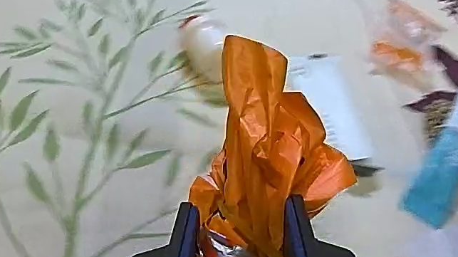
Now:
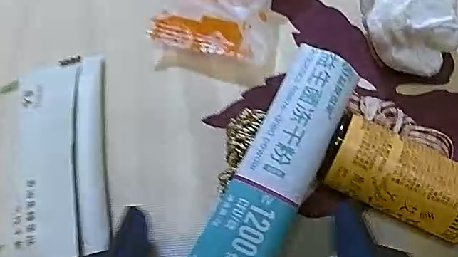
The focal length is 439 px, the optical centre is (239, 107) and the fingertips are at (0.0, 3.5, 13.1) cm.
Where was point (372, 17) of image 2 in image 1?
out of view
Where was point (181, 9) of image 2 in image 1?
[390, 40]
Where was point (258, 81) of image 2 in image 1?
[429, 91]
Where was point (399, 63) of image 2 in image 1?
out of view
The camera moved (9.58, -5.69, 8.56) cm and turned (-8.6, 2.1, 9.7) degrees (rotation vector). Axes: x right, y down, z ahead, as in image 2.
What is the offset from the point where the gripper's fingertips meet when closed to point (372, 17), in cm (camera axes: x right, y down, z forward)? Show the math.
In image 1: out of view, so can't triangulate
Depth by eye ≈ 15.4 cm
Right of the camera ≈ 4.9 cm
Down from the camera ≈ -3.3 cm
Offset = (right, down, depth) - fingertips = (4.9, -3.3, 15.4) - (0.0, 3.5, 13.1) = (4.9, -6.8, 2.3) cm
Would closing now pinch that exact spot? no
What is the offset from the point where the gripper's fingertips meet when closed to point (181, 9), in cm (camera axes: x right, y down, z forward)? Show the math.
In image 1: (390, 40)
Lens distortion: too large to triangulate
Depth by eye ≈ 16.8 cm
Right of the camera = (x - centre x) * depth / focal length = (181 - 239) * 16.8 / 439 = -2.2 cm
Down from the camera = (y - centre y) * depth / focal length = (9 - 107) * 16.8 / 439 = -3.8 cm
Offset = (right, down, depth) - fingertips = (-2.2, -3.8, 16.8) - (0.0, 3.5, 13.1) = (-2.2, -7.3, 3.7) cm
Would closing now pinch that exact spot? no
